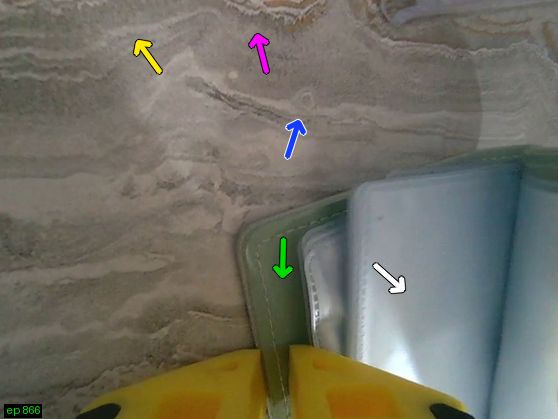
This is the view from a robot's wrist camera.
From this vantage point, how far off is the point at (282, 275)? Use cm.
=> 8.5 centimeters.
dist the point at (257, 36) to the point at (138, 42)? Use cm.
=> 2.2 centimeters.
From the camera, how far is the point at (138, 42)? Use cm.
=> 6.5 centimeters.
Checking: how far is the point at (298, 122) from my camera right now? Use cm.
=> 8.4 centimeters.
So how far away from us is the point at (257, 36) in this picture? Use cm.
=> 7.5 centimeters.
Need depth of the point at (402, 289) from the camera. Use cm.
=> 8.8 centimeters.
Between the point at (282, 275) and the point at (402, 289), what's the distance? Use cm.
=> 2.7 centimeters.
